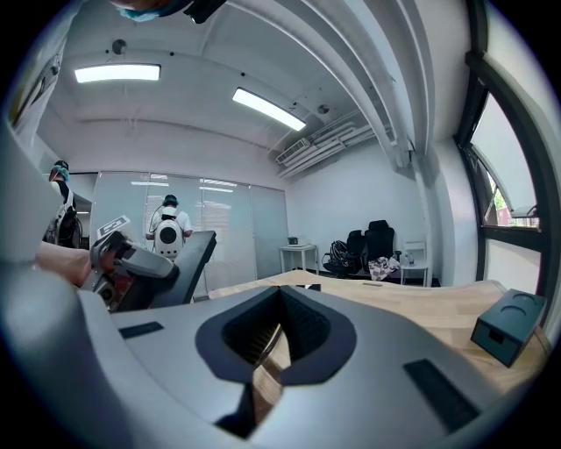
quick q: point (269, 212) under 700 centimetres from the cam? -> Yes
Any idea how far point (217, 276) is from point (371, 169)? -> 3790 millimetres
